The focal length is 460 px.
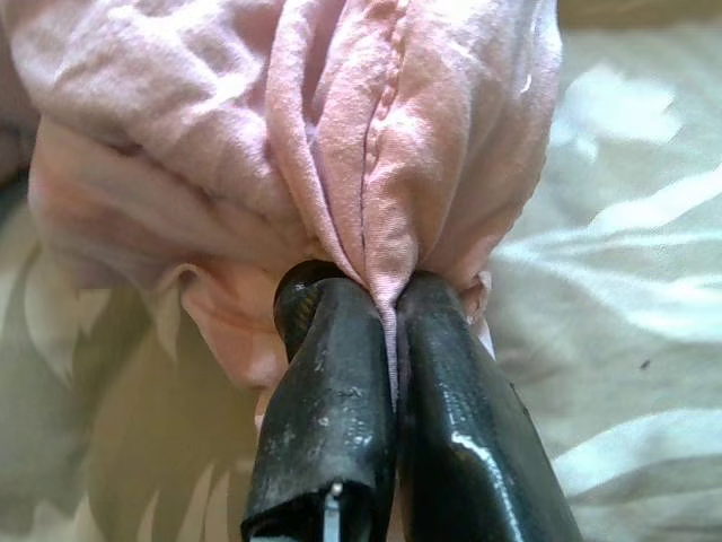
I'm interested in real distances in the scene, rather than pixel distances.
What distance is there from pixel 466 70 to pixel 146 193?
0.070 m

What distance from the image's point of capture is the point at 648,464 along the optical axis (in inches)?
5.00

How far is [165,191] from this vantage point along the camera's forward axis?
97 millimetres

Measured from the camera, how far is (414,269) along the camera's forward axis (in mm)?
87

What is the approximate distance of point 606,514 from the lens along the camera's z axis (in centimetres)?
12.6

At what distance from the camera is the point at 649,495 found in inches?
4.94

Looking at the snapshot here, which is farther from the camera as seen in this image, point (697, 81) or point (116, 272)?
point (697, 81)

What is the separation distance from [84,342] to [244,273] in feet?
0.249

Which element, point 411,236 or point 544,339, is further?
point 544,339

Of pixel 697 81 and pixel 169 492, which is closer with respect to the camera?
pixel 169 492

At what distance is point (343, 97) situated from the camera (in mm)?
82

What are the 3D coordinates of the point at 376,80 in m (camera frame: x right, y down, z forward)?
(0.003, -0.034, 0.081)

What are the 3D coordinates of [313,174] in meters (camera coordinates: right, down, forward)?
(-0.008, -0.017, 0.083)

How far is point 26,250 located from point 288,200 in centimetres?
12.3

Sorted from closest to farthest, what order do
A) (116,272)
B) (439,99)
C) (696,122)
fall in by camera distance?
(439,99), (116,272), (696,122)

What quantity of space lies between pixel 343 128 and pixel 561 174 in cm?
11.0

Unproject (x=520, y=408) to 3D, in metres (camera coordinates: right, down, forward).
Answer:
(0.023, 0.020, 0.063)

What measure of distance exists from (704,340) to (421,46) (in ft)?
0.412

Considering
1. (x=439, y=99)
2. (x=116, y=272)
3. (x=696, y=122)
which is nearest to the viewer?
(x=439, y=99)

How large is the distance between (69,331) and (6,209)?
52mm

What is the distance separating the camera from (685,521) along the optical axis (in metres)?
0.123

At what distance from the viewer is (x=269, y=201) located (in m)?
0.089

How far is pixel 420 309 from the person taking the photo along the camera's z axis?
0.242 feet
